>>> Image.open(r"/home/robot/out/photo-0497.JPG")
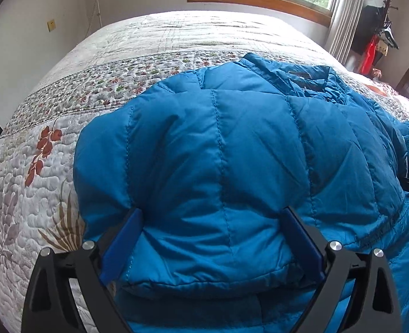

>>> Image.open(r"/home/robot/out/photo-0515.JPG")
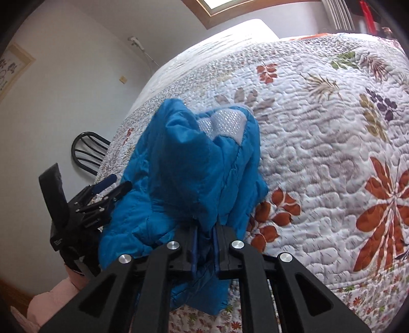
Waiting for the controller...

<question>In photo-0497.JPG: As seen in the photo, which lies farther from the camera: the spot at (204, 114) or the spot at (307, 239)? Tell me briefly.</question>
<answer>The spot at (204, 114) is the farther one.</answer>
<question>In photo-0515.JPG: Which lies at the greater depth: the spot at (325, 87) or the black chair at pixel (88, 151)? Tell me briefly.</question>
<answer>It's the black chair at pixel (88, 151).</answer>
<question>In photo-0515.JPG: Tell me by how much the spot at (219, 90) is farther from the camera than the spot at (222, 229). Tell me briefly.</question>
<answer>Estimated 27.1 cm.</answer>
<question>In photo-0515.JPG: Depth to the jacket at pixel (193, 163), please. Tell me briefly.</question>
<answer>About 10.0 cm from the camera.</answer>
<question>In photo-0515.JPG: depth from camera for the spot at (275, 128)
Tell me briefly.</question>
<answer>Estimated at 22.1 cm.</answer>
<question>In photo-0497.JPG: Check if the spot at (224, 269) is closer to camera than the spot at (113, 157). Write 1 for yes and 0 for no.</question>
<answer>1</answer>
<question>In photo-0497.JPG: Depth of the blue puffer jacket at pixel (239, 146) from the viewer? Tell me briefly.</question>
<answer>It's roughly 10.8 cm from the lens.</answer>
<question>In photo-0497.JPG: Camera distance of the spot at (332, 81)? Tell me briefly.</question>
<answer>Roughly 21.8 cm.</answer>
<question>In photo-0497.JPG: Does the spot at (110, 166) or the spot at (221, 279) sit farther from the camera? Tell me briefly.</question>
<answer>The spot at (110, 166), by depth.</answer>
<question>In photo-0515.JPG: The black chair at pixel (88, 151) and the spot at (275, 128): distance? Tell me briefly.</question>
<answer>It's about 147.7 cm.</answer>
